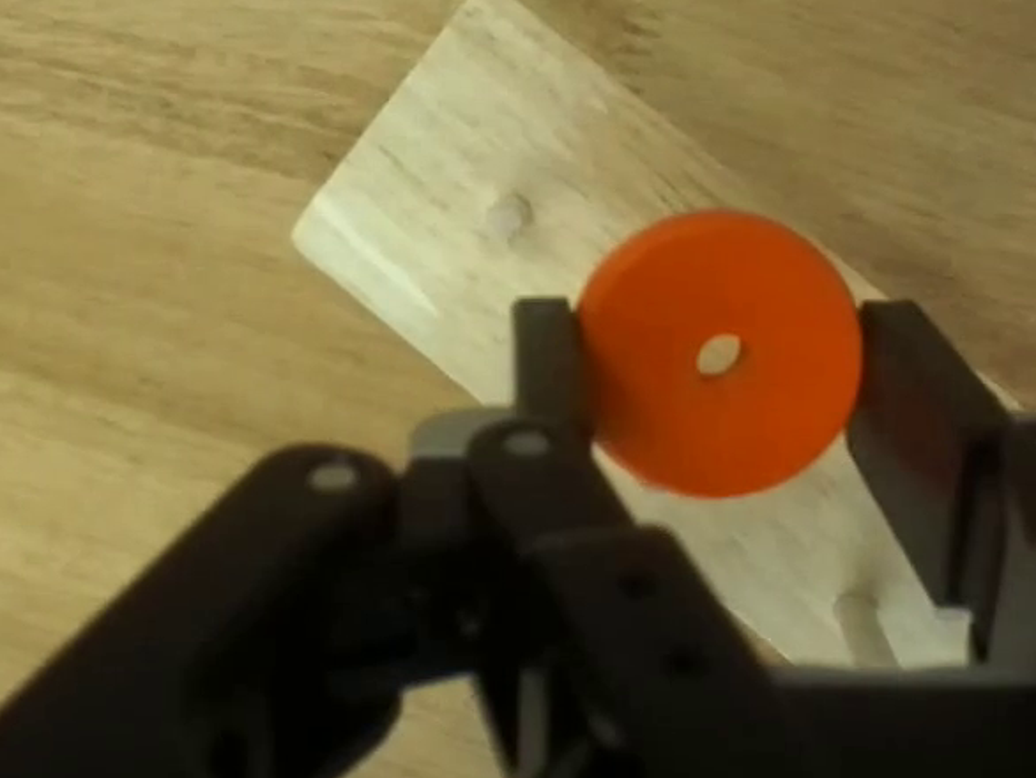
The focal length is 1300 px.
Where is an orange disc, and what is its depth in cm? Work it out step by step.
Pixel: (722, 419)
Endpoints: (700, 212), (747, 493)
Size in pixels = √((747 - 700)² + (493 - 212)²) = 285 px
Real size ≈ 3.7 cm
Depth = focal length × real size / size in pixels = 1300 × 3.7 / 285 = 16.9 cm
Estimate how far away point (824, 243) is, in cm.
21.2
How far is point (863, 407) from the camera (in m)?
0.164
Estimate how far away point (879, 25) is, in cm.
20.9
